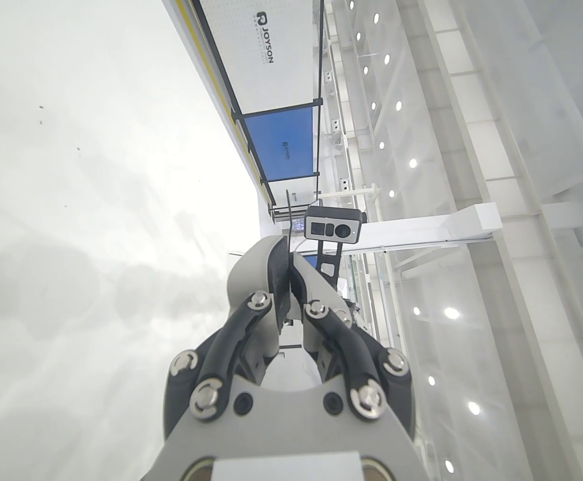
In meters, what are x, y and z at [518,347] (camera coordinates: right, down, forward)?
(2.611, 1.235, 2.504)

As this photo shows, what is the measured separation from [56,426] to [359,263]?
16.361 feet

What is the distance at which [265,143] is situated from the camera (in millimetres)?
2069

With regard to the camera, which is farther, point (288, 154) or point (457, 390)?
point (457, 390)

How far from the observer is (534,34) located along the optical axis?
2383 mm

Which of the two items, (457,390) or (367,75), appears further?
(367,75)

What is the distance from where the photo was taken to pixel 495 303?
2.719 m

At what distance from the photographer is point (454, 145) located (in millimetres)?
3197

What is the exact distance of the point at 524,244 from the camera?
2419mm

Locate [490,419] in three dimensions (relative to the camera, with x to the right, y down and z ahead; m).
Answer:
(2.534, 2.280, 2.748)

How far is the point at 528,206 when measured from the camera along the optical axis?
2.506 metres

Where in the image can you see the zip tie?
(290, 215)

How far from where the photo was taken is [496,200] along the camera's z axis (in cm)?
255.9

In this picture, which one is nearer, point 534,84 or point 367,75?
point 534,84

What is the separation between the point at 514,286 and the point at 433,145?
2.239 metres

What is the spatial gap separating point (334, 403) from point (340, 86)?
19.998 ft

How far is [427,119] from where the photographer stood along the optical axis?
135.12 inches

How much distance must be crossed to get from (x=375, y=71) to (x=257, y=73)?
161.97 inches
